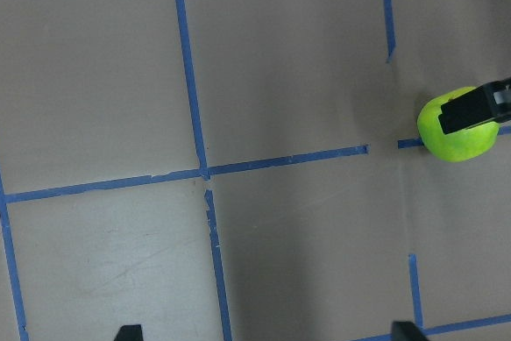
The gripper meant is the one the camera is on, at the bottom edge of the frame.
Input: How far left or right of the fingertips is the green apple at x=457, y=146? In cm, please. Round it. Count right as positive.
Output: 23
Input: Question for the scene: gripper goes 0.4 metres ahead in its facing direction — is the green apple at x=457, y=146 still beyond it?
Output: No.
